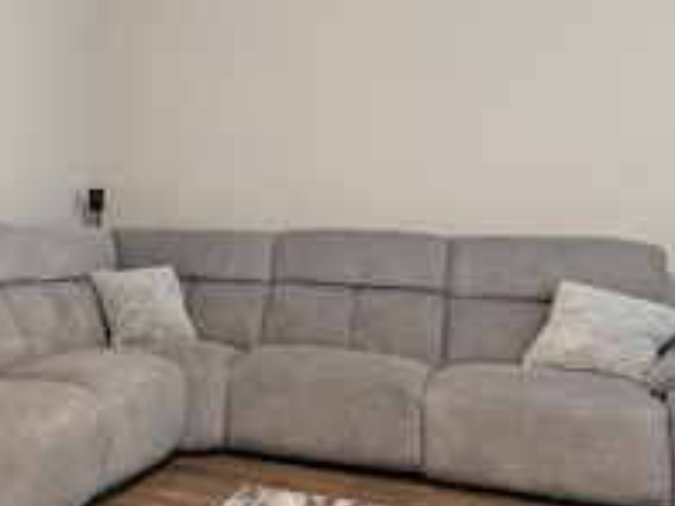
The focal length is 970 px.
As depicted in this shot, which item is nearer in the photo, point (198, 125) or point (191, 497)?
point (191, 497)

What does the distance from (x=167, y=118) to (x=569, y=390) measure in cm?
266

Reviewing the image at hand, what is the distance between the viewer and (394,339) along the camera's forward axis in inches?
193

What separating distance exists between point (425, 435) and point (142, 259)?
1718mm

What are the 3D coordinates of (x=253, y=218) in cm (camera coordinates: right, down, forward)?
(-50, -20, 561)

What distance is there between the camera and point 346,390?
4.35 m

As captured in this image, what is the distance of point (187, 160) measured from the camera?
5659 mm

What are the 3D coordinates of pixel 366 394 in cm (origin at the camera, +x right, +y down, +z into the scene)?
(8, 58, 433)

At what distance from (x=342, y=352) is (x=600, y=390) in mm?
1026

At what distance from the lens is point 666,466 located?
4117 millimetres

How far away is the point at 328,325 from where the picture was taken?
4.96 metres

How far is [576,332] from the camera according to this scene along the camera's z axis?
4.55m

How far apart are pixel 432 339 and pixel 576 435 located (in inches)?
36.8

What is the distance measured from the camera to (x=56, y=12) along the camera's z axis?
5.29 metres

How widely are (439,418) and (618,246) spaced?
1236 mm

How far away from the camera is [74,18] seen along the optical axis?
548cm

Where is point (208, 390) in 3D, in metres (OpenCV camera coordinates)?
(-0.59, 0.61, 4.42)

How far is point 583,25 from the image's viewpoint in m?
5.16

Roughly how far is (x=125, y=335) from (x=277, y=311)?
31.2 inches
